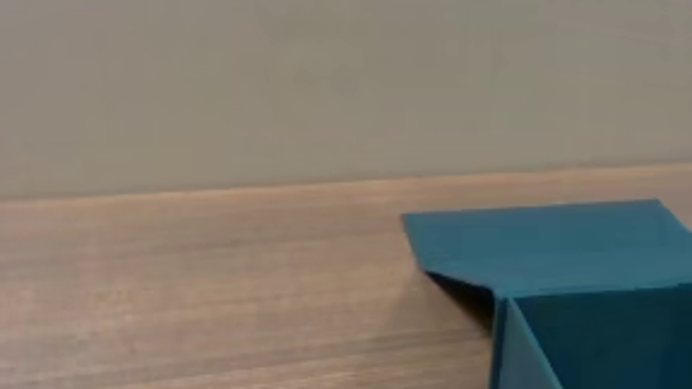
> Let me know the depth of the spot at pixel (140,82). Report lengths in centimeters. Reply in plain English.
The spot at pixel (140,82) is at a depth of 58.7 cm.
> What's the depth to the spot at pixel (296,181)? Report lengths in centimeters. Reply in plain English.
In this image, the depth of the spot at pixel (296,181) is roughly 63.3 cm.
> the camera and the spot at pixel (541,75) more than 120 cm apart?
No
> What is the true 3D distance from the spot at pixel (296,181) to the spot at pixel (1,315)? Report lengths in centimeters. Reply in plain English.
The distance of the spot at pixel (296,181) from the spot at pixel (1,315) is about 25.0 cm.
